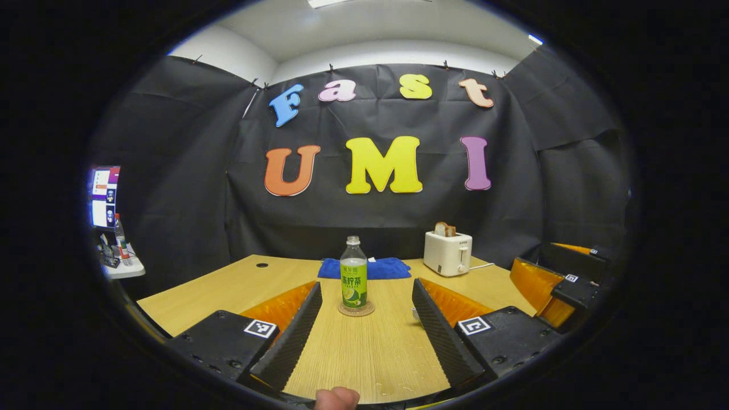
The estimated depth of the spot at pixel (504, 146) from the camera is 27 inches.
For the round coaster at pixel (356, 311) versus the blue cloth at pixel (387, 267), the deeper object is the blue cloth.
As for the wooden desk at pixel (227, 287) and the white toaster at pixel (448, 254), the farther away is the white toaster.
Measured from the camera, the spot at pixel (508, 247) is 26 inches away.
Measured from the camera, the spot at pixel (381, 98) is 32 inches away.
